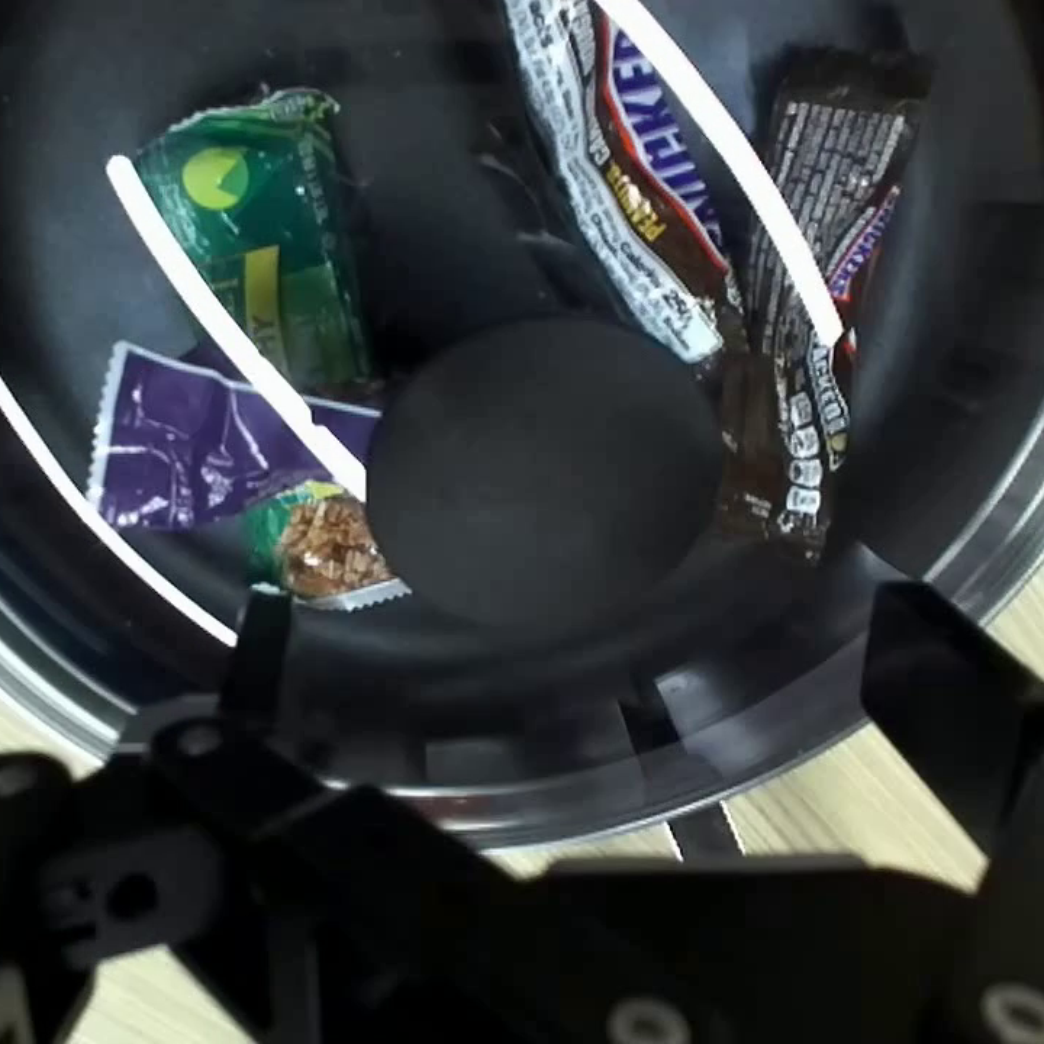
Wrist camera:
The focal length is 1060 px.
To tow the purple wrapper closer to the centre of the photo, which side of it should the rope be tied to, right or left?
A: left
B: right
B: right
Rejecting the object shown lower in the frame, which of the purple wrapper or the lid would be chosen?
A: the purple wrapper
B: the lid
B: the lid
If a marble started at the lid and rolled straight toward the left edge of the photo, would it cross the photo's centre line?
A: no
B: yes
A: no
